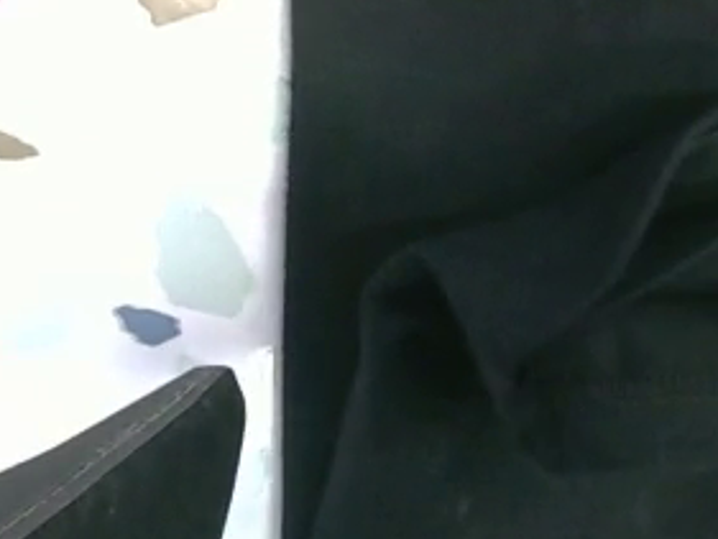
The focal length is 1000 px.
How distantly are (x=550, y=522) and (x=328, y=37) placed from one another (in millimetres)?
108

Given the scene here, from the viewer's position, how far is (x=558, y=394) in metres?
0.184

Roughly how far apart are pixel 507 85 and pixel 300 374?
0.068 meters

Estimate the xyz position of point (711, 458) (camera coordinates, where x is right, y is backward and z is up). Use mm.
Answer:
(73, -200, -40)

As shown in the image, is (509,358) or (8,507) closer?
(8,507)

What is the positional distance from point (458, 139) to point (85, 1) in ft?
0.225

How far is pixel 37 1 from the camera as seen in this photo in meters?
0.170

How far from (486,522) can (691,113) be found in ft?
0.310

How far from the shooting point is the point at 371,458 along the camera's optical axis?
0.645 ft

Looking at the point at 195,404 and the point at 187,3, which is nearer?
the point at 195,404

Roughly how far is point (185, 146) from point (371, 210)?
0.115 ft

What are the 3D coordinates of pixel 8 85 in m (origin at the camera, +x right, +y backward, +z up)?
(-0.056, -0.172, 0.030)

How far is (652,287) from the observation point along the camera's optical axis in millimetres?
182

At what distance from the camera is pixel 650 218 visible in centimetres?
16.9

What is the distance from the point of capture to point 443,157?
19.1 centimetres

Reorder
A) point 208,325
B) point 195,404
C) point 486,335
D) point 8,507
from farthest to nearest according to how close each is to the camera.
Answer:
point 208,325
point 486,335
point 195,404
point 8,507

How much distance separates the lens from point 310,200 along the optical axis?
0.188 meters

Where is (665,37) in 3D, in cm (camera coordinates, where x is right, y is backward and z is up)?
(6.2, -19.5, 4.8)

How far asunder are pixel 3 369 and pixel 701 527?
147 mm

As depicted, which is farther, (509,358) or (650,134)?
(650,134)

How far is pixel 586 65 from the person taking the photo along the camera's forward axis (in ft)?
0.633

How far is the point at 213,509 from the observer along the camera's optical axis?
0.466ft

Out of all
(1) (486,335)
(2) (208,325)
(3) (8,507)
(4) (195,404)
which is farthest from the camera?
(2) (208,325)
